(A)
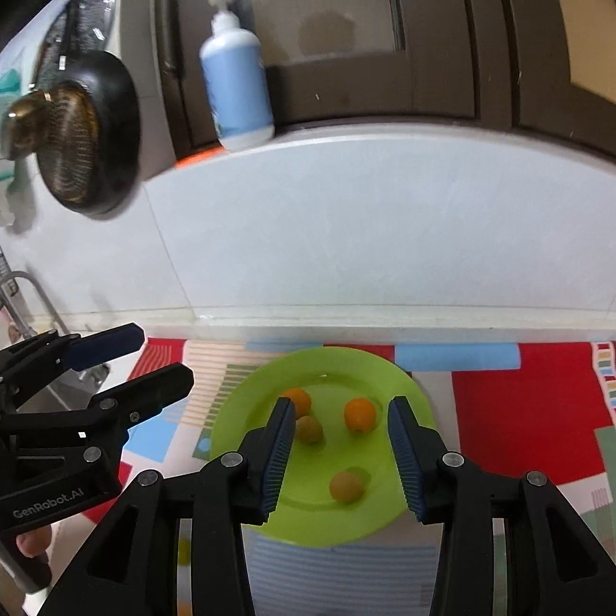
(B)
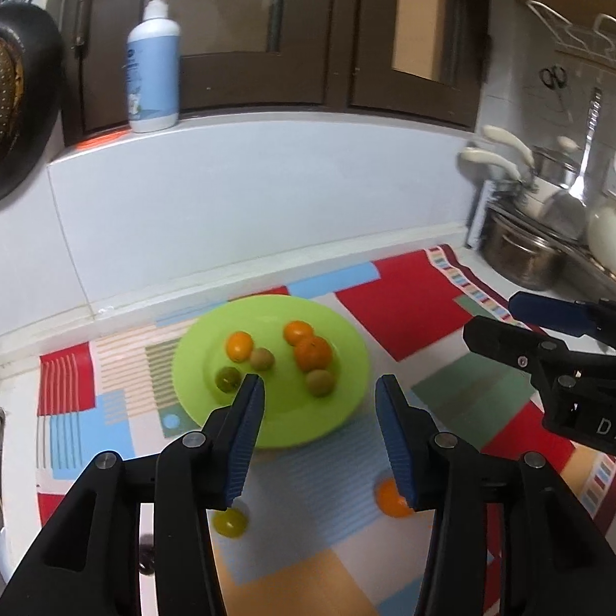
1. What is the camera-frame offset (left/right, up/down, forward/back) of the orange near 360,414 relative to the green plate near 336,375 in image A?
Right: 0.9 in, then down: 1.0 in, then back: 2.3 in.
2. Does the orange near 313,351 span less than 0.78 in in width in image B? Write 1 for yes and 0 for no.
0
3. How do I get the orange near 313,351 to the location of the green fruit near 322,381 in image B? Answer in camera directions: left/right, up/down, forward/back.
Right: 0.4 in, then down: 1.1 in, then back: 0.7 in.
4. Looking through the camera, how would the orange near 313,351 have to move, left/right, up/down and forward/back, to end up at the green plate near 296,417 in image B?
Left: 0.6 in, then down: 2.4 in, then back: 1.5 in.
